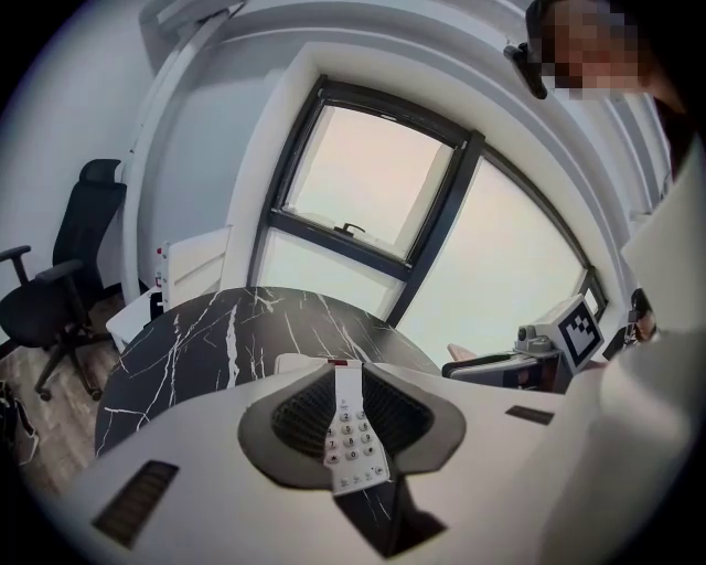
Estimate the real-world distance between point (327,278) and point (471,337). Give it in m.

Estimated: 0.979 metres.

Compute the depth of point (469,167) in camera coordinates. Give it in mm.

About 584 millimetres.

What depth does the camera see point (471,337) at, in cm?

Maybe 89.6 centimetres.

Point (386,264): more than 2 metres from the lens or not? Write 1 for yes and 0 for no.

0

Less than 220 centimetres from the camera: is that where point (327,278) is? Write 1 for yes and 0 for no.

1

